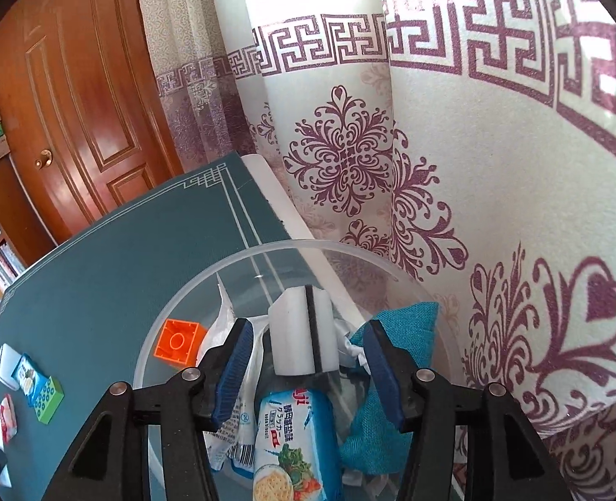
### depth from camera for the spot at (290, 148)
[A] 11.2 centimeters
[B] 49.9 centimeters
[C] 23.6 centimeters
[C] 23.6 centimeters

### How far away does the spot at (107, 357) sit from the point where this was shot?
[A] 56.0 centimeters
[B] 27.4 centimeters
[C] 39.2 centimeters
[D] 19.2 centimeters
[D] 19.2 centimeters

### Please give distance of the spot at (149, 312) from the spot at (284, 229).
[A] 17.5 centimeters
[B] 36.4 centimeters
[A] 17.5 centimeters

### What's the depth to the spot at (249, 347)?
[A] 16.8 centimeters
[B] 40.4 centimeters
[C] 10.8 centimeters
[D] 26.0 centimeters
[C] 10.8 centimeters

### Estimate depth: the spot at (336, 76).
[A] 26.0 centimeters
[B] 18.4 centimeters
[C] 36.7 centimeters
[B] 18.4 centimeters

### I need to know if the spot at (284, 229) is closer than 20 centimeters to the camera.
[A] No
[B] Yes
[A] No

